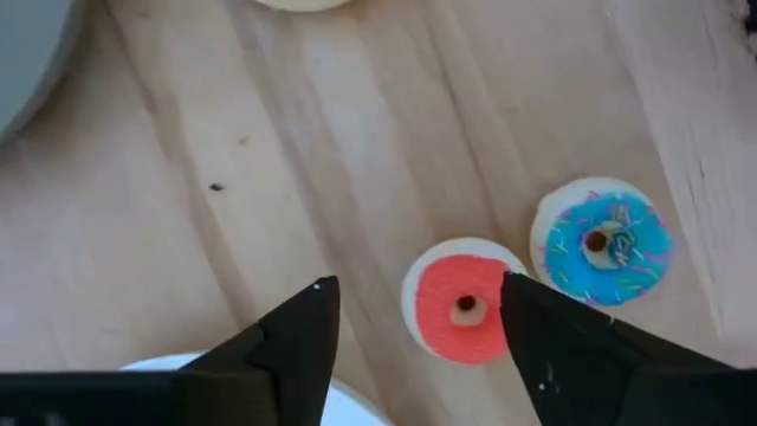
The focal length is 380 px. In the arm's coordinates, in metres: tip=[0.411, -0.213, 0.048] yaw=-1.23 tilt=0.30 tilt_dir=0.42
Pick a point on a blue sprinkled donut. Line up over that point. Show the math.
Blue sprinkled donut: pixel (601, 244)
Spot straight below the gripper: (409, 257)
Gap right in the picture ≈ 0.071 m
Gap up in the picture ≈ 0.007 m
Picture right, in the arm's axes = (cos(yaw), sin(yaw)) = (cos(-1.23), sin(-1.23)) = (0.334, -0.942)
Picture up, in the arm's axes = (-sin(yaw), cos(yaw)) = (0.942, 0.334)
Move = gap right · picture right + gap up · picture up = 0.071 · (0.334, -0.942) + 0.007 · (0.942, 0.334) = (0.030, -0.065) m
New position = tip + move = (0.411, -0.213) + (0.030, -0.065) = (0.441, -0.278) m
Length of the move = √(0.030² + (-0.065)²) = 0.072 m
Lined up already (within 0.02 m)? 0.072 ≥ 0.02, so no
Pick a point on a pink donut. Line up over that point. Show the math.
Pink donut: pixel (461, 315)
Spot straight below the gripper: (409, 257)
Gap right in the picture ≈ 0.019 m
Gap up in the picture ≈ -0.021 m
Picture right, in the arm's axes = (cos(yaw), sin(yaw)) = (cos(-1.23), sin(-1.23)) = (0.334, -0.942)
Picture up, in the arm's axes = (-sin(yaw), cos(yaw)) = (0.942, 0.334)
Move = gap right · picture right + gap up · picture up = 0.019 · (0.334, -0.942) + (-0.021) · (0.942, 0.334) = (-0.013, -0.025) m
New position = tip + move = (0.411, -0.213) + (-0.013, -0.025) = (0.398, -0.238) m
Length of the move = √((-0.013)² + (-0.025)²) = 0.028 m
Lined up already (within 0.02 m)? 0.028 ≥ 0.02, so no
